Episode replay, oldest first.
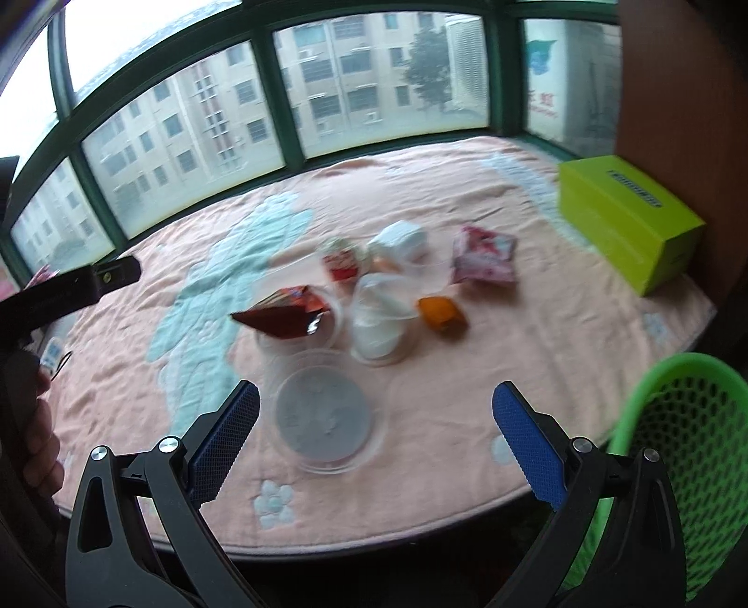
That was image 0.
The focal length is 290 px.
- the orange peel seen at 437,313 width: 0.034 metres
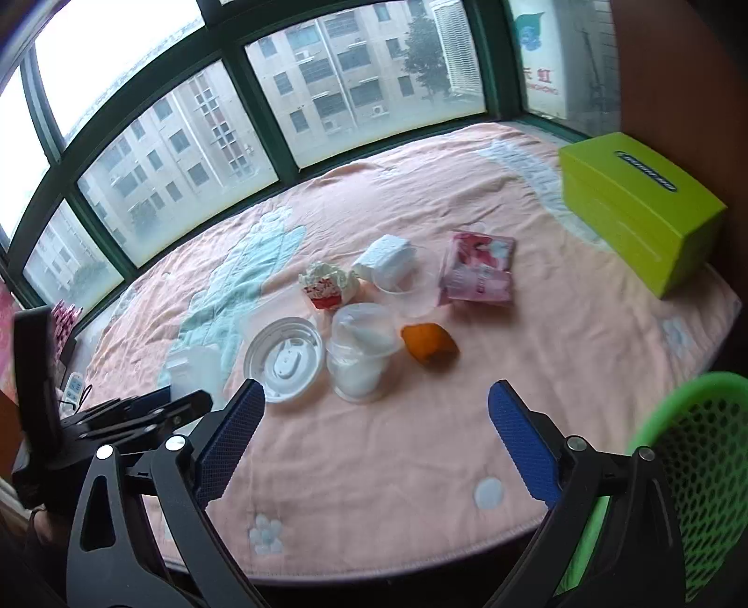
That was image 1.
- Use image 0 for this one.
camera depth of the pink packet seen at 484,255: 0.303 metres
